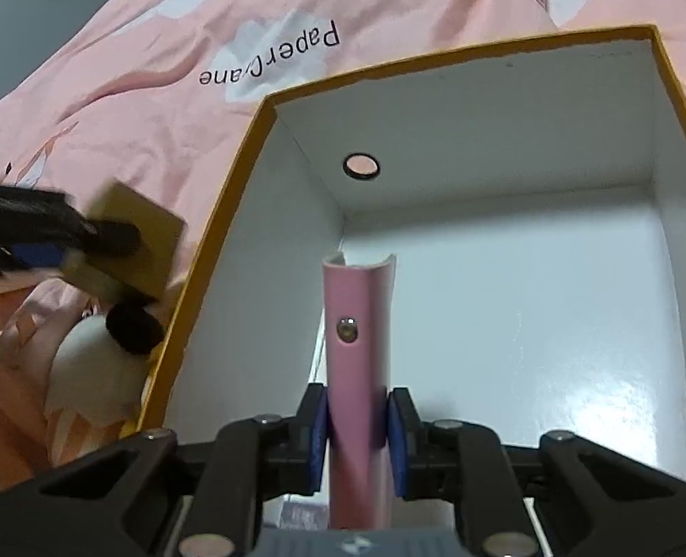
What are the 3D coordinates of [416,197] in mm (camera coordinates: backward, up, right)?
(-297, 48, 43)

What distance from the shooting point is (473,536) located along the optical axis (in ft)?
0.187

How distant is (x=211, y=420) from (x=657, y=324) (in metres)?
0.208

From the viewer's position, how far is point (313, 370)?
27.2 cm

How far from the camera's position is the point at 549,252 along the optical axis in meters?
0.250

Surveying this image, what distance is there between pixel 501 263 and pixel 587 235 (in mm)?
49

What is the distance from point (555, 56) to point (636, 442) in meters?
0.177

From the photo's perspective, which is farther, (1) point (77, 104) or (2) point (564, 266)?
(1) point (77, 104)

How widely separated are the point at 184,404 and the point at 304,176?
147mm

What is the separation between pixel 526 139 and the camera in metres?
0.249

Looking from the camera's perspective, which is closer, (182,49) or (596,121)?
(596,121)

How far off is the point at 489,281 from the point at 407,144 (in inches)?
3.35

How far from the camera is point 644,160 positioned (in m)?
0.237

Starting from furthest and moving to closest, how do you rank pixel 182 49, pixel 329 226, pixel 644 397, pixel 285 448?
pixel 182 49 → pixel 329 226 → pixel 644 397 → pixel 285 448

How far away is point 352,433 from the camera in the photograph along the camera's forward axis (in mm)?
121

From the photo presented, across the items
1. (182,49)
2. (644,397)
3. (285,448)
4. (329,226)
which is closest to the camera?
(285,448)

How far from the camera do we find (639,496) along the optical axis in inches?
2.58

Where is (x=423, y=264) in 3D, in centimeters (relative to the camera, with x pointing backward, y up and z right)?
(-27.5, 0.7, 4.3)

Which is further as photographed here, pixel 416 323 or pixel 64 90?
pixel 64 90

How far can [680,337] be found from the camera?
200 mm

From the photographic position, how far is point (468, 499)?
6.8cm

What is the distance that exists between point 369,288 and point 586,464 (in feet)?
0.199

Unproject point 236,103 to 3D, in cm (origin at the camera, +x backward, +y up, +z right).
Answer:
(-39.7, 14.3, -8.7)
